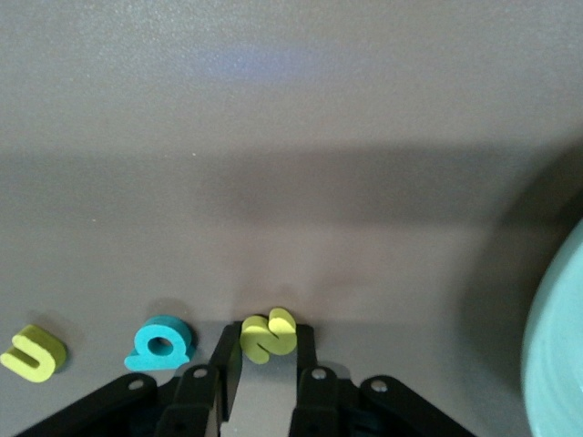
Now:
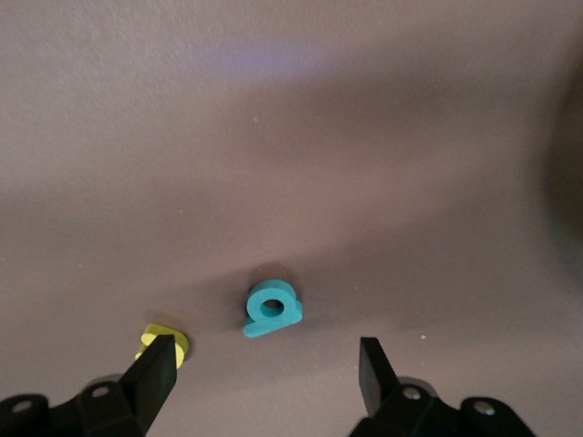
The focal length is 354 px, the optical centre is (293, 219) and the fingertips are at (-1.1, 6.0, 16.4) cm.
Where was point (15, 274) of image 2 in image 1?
out of view
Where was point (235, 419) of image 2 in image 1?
out of view
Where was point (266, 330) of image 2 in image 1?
[148, 366]
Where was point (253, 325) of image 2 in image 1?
[137, 358]
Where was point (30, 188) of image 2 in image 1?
out of view
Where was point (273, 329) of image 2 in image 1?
[155, 368]
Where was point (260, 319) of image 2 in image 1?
[146, 354]
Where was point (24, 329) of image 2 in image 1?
out of view
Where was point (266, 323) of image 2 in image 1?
[150, 360]
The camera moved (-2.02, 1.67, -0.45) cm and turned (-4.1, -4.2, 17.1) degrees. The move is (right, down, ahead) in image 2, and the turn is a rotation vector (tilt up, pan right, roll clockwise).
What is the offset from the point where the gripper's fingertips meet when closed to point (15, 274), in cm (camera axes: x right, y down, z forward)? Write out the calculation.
Match in image 1: out of view, so can't triangulate
Estimated depth ≈ 17.9 cm
Right of the camera ≈ -14.3 cm
Down from the camera ≈ 2.8 cm
From the fingertips = (right, down, depth) - fingertips = (-14.3, 2.8, 17.9) - (-1.1, 6.0, 16.4) = (-13.2, -3.2, 1.5) cm
Between the fingers? no
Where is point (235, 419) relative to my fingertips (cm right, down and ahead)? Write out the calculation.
Match in image 1: out of view, so can't triangulate
Estimated depth ≈ 21.5 cm
Right of the camera ≈ -3.6 cm
Down from the camera ≈ 12.3 cm
From the fingertips = (right, down, depth) - fingertips = (-3.6, 12.3, 21.5) - (-1.1, 6.0, 16.4) = (-2.5, 6.3, 5.1) cm
Between the fingers? no
